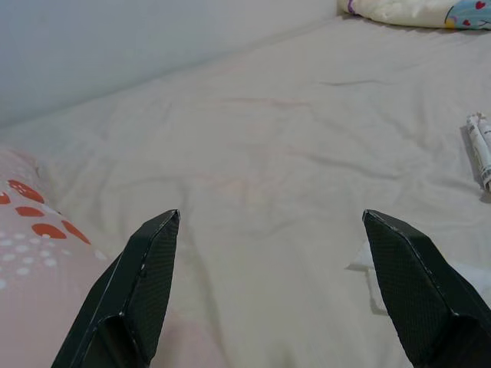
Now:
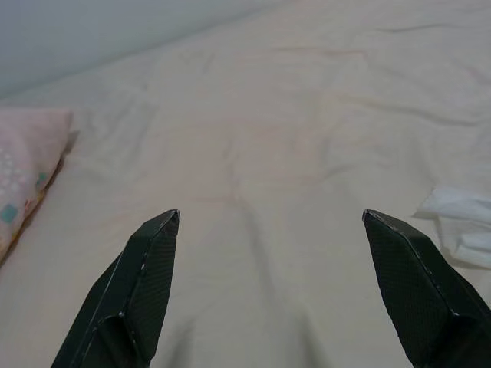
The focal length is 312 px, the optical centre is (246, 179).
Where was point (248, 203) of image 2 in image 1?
[204, 258]
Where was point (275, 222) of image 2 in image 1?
[228, 277]
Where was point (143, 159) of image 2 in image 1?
[103, 213]
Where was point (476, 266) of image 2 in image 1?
hidden
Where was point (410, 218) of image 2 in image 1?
[345, 269]
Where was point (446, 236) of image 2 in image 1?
[373, 287]
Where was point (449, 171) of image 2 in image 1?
hidden
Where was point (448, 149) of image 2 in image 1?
[378, 203]
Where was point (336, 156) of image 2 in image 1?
[284, 209]
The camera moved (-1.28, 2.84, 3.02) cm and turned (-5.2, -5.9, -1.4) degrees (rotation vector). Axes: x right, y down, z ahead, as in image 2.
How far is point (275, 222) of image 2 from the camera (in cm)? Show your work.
Match in image 1: (228, 277)
Lens distortion: small
With the camera's turn undone = (228, 277) rotated by (5.2, 5.9, 1.4) degrees = (258, 247)
Parallax in y = 247 − 222 = 25 px
Pixels from centre = 247 − 179 = 68 px
Depth = (focal length × move down − pixels from centre × move ahead) ÷ parallax = (312 × 2.84 − 68 × 3.02) ÷ 25 = (886.08 − 205.36) ÷ 25 = 680.72 ÷ 25 = 27.2 cm
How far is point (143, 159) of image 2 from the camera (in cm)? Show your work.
Match in image 1: (103, 213)
Lens distortion: small
With the camera's turn undone = (103, 213) rotated by (5.2, 5.9, 1.4) degrees = (140, 181)
Parallax in y = 181 − 159 = 22 px
Pixels from centre = 181 − 179 = 2 px
Depth = (focal length × move down − pixels from centre × move ahead) ÷ parallax = (312 × 2.84 − 2 × 3.02) ÷ 22 = (886.08 − 6.04) ÷ 22 = 880.04 ÷ 22 = 40.0 cm
